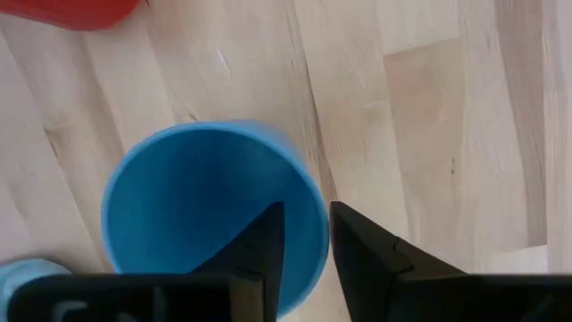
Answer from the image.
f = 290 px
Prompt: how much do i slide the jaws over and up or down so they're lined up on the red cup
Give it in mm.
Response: left 111 millimetres / up 74 millimetres

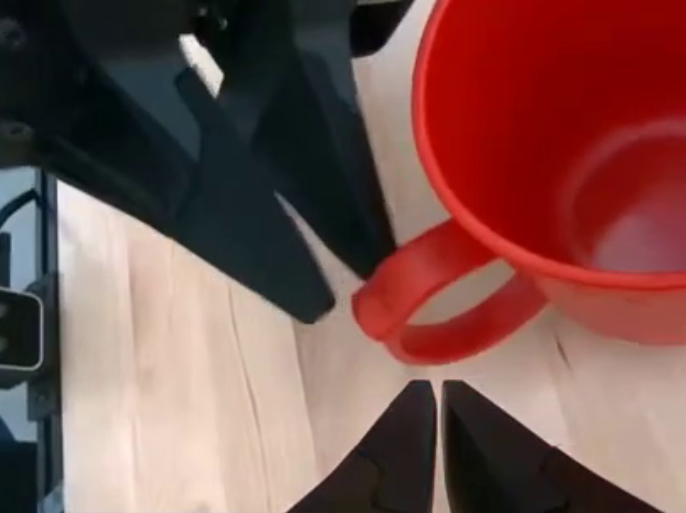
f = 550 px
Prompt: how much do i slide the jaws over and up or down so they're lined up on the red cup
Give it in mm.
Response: right 72 millimetres / up 44 millimetres

